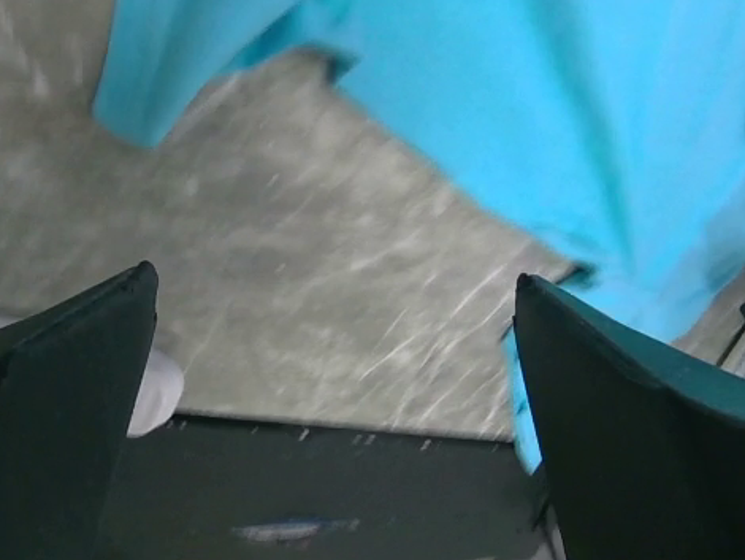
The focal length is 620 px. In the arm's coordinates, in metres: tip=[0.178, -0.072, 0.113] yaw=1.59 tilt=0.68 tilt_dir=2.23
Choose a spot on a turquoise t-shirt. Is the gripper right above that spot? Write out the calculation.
Turquoise t-shirt: at (534, 16)
Going straight down, the gripper lands at: (186, 138)
Offset right in the image ≈ 0.170 m
Offset up in the image ≈ 0.029 m
Image right, in the arm's axes = (cos(yaw), sin(yaw)) = (cos(1.59), sin(1.59)) = (-0.019, 1.000)
Image up, in the arm's axes = (-sin(yaw), cos(yaw)) = (-1.000, -0.019)
Move = offset right × image right + offset up × image up = 0.170 × (-0.019, 1.000) + 0.029 × (-1.000, -0.019) = (-0.032, 0.169) m
Goal = tip + move = (0.178, -0.072) + (-0.032, 0.169) = (0.146, 0.097) m
Length of the move = √((-0.032)² + 0.169²) = 0.172 m
Lined up (within 0.02 m)? 0.172 ≥ 0.02, so no
